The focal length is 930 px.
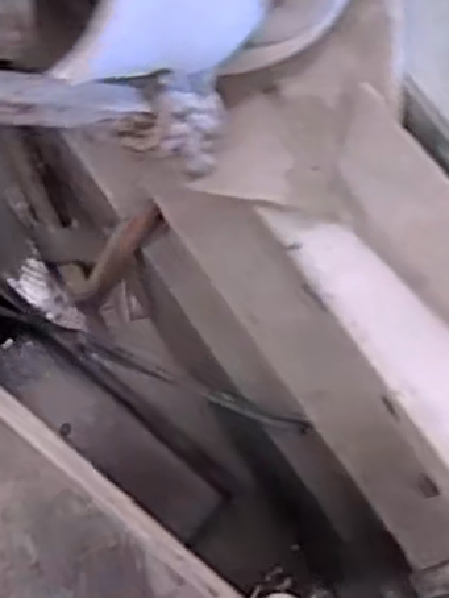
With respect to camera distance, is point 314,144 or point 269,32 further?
point 314,144

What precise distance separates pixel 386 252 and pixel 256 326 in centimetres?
28.9

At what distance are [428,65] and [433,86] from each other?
0.047 ft

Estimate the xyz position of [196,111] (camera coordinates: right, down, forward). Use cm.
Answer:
(-1.6, -10.7, 52.7)

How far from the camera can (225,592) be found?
2.018 feet

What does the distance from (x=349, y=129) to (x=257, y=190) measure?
0.229ft

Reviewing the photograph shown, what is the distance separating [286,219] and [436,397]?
0.476 feet

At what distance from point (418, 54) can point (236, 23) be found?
0.131 meters

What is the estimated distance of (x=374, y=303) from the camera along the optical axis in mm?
574

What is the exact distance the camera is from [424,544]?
79.8cm

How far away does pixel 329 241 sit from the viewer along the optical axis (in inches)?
22.98

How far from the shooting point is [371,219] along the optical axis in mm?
576

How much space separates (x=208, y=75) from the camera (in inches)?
21.35

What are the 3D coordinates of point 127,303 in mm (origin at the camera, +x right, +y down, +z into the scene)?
(-128, 5, 1234)

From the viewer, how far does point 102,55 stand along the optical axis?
0.429 meters

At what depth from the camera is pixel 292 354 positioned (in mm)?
831

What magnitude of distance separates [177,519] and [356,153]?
0.752 meters

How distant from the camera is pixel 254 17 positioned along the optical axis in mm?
497

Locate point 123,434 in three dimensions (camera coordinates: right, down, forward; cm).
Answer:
(-12.8, 17.0, 120.0)
